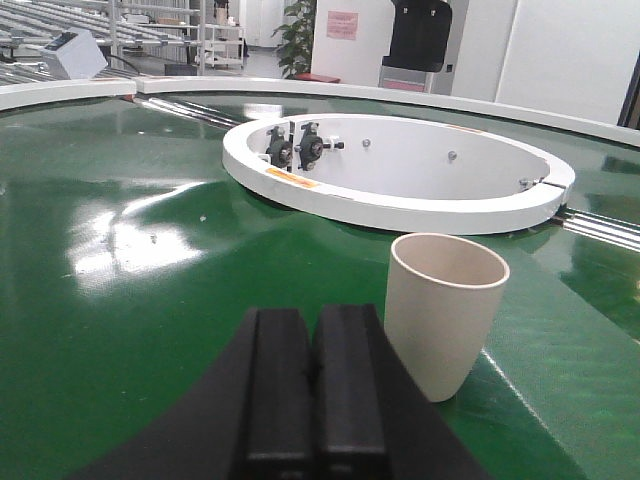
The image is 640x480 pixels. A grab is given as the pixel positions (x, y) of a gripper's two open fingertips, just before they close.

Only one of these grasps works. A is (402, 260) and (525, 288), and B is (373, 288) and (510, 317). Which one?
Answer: B

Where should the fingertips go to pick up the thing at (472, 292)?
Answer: [[376, 279], [509, 313]]

